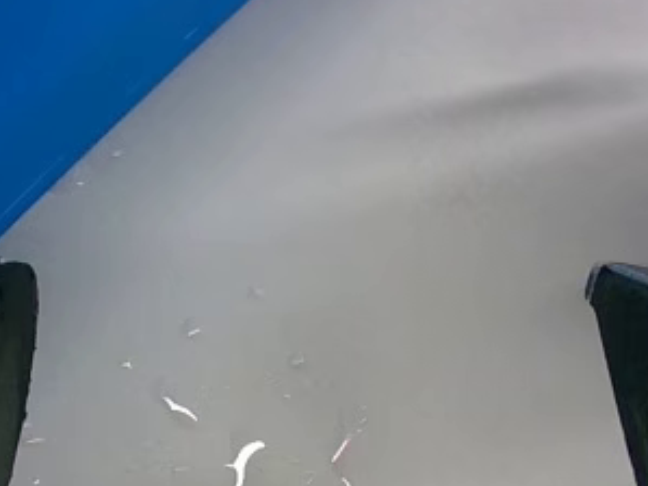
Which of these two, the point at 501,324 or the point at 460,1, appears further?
the point at 460,1

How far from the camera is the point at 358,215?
0.221m

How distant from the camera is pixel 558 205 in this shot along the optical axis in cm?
23.9

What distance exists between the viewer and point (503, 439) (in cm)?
19.0

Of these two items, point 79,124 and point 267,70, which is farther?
point 267,70

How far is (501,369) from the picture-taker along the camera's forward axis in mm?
201

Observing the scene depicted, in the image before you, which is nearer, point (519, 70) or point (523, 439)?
point (523, 439)

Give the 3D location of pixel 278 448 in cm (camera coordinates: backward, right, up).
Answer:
(-17.6, -1.0, -4.3)

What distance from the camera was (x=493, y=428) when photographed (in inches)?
7.52

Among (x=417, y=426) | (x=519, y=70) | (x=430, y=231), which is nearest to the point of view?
(x=417, y=426)

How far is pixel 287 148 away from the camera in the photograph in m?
0.230

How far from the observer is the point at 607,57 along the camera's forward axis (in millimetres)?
286

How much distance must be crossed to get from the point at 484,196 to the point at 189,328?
0.091 meters

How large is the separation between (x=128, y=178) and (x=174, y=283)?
0.108 ft

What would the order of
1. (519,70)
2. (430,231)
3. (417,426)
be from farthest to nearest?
1. (519,70)
2. (430,231)
3. (417,426)

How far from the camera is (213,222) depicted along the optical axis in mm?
210

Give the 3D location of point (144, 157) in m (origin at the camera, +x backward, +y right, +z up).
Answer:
(-0.218, -0.046, 0.021)

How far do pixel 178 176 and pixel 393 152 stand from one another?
0.059 meters

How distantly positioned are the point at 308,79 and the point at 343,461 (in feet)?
0.382

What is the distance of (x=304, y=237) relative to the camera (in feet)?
0.698

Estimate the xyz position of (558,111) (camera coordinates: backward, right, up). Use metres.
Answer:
(-0.264, 0.068, 0.038)

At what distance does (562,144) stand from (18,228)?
6.00 inches

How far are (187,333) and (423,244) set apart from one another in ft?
0.218
